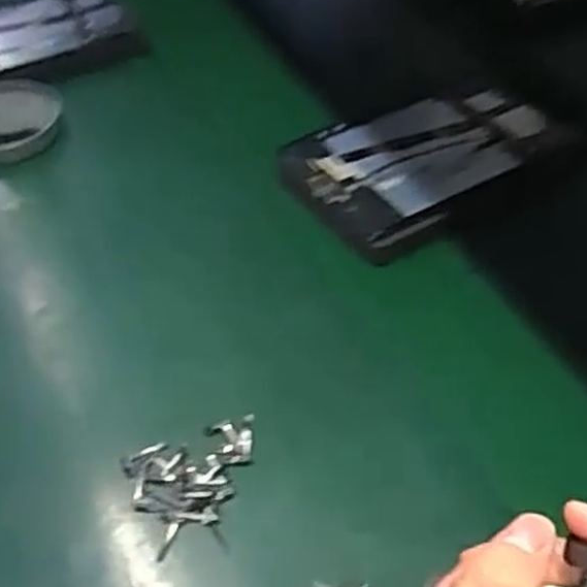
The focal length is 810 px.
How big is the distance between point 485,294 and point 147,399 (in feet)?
1.081

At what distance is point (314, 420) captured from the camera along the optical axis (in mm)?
778

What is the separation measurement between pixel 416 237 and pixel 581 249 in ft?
0.454

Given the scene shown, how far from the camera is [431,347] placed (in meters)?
0.741

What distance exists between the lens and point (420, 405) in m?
0.747

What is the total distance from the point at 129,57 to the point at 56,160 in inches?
6.49

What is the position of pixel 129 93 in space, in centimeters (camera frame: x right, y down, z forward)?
(-17.3, -20.7, 87.4)

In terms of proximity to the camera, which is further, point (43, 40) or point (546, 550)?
point (43, 40)

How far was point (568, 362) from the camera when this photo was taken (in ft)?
2.286

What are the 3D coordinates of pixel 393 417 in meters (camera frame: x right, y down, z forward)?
(0.092, 0.116, 0.756)

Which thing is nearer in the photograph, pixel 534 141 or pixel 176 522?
pixel 176 522

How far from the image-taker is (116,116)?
0.846 metres

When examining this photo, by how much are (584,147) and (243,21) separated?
0.478 m

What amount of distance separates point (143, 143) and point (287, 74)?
0.210 metres

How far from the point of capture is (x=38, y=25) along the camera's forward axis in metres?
0.916

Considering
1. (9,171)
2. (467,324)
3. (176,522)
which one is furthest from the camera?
(9,171)

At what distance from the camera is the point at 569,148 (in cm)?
76.2

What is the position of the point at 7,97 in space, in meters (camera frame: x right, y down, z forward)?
(-0.295, -0.200, 0.849)

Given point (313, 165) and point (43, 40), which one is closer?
point (313, 165)

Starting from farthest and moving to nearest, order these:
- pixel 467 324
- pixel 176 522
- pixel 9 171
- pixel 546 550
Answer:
pixel 9 171 → pixel 467 324 → pixel 176 522 → pixel 546 550

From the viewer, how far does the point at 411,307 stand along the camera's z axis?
0.744 m

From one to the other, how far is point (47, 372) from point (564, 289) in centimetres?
47.7

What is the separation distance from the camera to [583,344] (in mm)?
694
